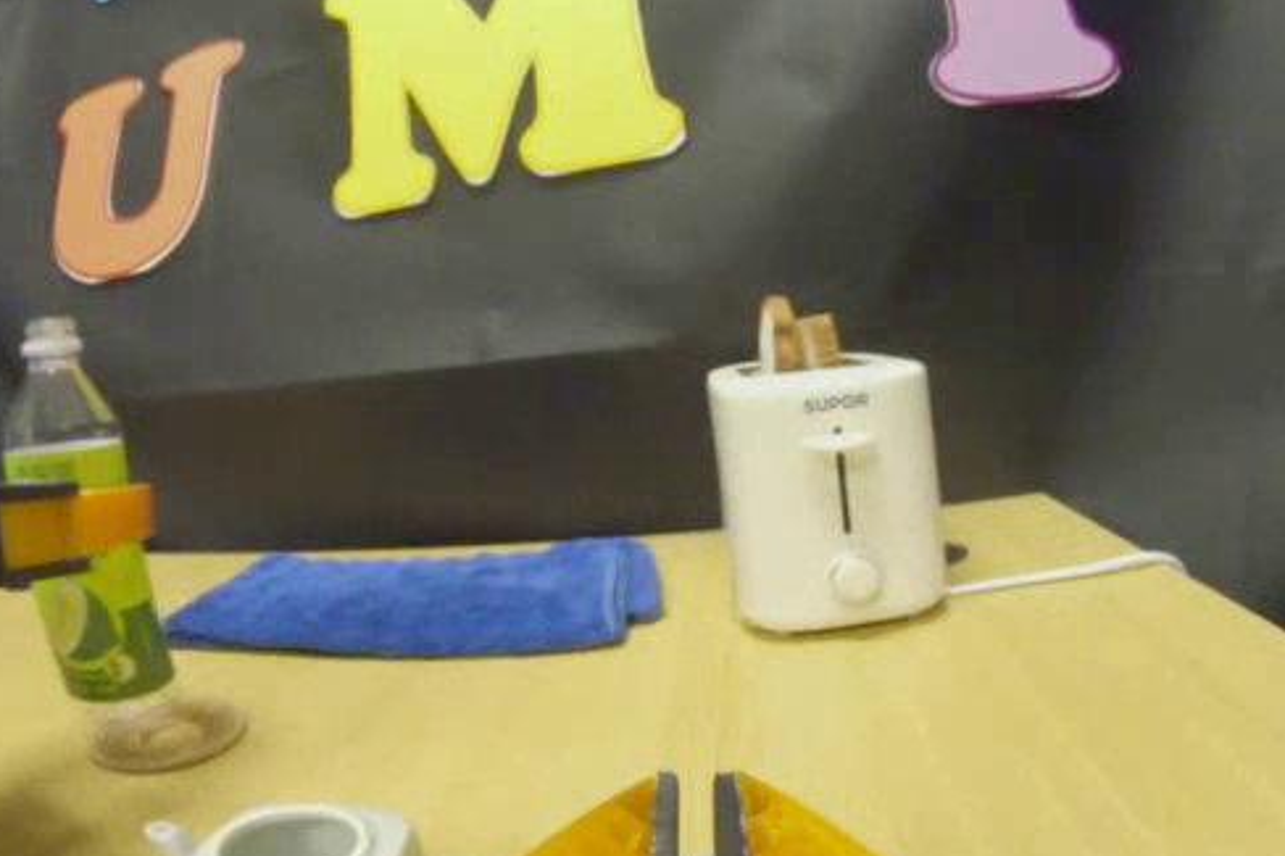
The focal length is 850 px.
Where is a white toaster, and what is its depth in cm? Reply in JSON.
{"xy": [828, 491], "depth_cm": 45.9}
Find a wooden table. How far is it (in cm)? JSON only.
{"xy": [1249, 815], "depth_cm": 21.1}
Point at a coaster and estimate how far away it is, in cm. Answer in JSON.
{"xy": [177, 736], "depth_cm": 33.2}
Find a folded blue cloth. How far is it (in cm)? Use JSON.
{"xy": [425, 593], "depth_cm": 55.3}
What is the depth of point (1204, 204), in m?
0.579
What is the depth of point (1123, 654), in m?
0.371
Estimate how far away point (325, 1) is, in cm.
74.0
